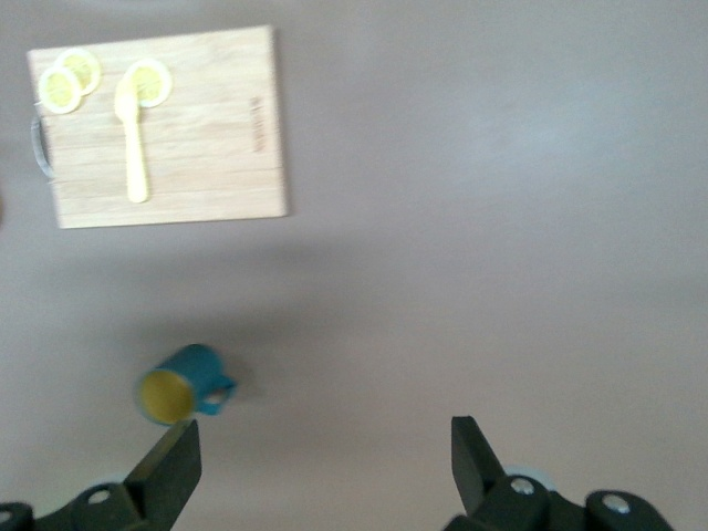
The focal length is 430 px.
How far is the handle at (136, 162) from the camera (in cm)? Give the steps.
Actual size ≈ 10.6 cm
Endpoints: (134, 121), (138, 202)
Size in the image = √((138 - 134)² + (202 - 121)²) = 81 px
Distance = focal length · actual size / size in the image = 430 · 10.6 / 81 = 56.3 cm
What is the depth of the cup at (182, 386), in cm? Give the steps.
Actual size ≈ 8.2 cm
Endpoints: (165, 359), (198, 411)
Size in the image = √((198 - 165)² + (411 - 359)²) = 62 px
Distance = focal length · actual size / size in the image = 430 · 8.2 / 62 = 56.9 cm
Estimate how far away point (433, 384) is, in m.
0.600
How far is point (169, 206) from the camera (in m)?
0.585
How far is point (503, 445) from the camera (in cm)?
60.4
